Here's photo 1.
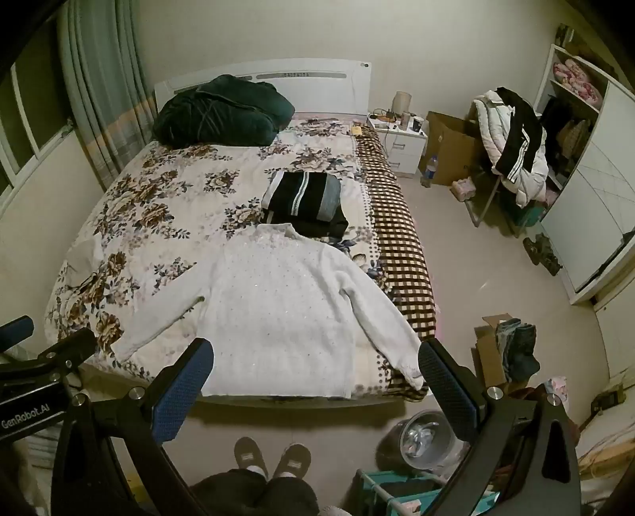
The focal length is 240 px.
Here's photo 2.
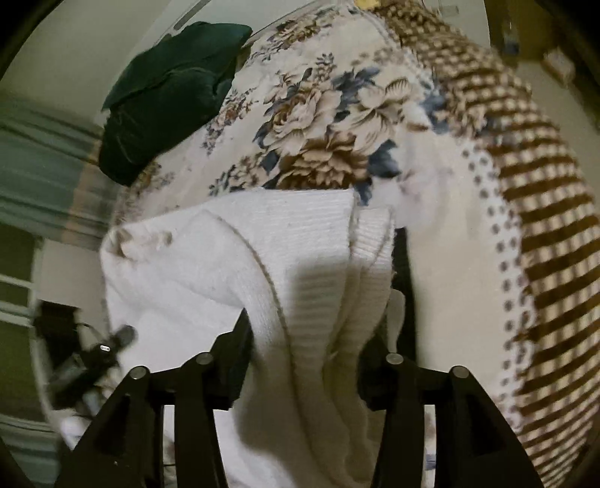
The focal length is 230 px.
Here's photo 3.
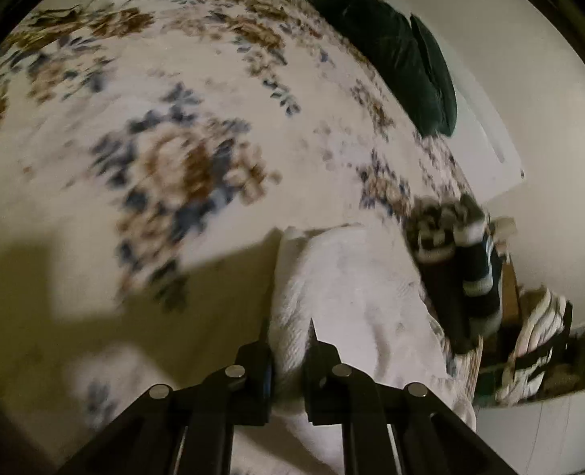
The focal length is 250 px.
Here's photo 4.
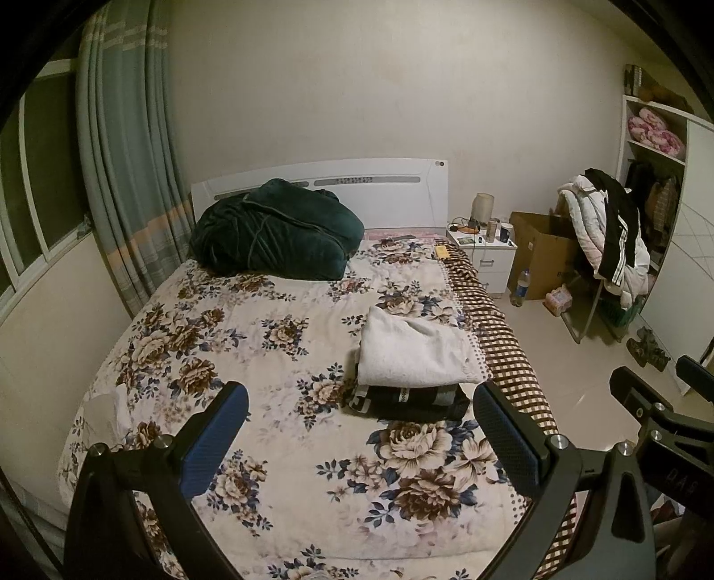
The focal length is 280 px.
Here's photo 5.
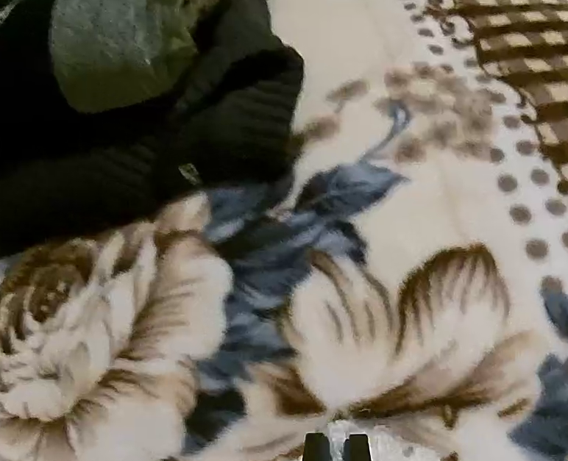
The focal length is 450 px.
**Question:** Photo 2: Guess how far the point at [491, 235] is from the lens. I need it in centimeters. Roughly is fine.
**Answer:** Somewhere near 14 cm.

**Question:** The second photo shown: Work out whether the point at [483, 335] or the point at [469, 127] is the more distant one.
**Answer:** Probably the point at [469, 127].

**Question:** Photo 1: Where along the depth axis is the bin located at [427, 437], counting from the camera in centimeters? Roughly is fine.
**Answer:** It's roughly 77 cm from the lens.

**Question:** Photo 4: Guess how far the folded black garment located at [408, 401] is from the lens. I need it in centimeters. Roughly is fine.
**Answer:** Roughly 65 cm from the viewpoint.

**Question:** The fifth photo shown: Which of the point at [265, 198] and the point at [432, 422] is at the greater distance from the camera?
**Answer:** The point at [265, 198], by depth.

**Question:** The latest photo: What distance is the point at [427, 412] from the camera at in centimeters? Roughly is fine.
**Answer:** The camera is 13 cm from the point at [427, 412].

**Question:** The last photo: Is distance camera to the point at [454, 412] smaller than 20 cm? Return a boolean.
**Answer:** True

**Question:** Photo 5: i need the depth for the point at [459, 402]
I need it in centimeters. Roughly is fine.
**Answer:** I'd say 13 cm.

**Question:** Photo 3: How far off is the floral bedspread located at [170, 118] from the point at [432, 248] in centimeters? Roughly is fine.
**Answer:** roughly 47 cm

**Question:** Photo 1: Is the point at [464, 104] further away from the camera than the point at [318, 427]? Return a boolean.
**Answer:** True

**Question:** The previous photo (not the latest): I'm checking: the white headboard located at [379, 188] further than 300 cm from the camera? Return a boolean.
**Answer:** False

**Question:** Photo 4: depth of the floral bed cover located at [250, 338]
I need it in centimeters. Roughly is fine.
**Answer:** It's roughly 95 cm from the lens.

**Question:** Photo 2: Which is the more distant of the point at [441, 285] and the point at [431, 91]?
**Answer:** The point at [431, 91] is further away.

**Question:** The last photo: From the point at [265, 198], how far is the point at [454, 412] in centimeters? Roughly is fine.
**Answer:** It's about 12 cm.

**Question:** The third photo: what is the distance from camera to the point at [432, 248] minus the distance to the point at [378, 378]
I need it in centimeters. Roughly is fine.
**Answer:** It's 22 cm deeper.

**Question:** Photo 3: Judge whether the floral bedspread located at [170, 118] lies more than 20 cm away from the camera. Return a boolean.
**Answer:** True

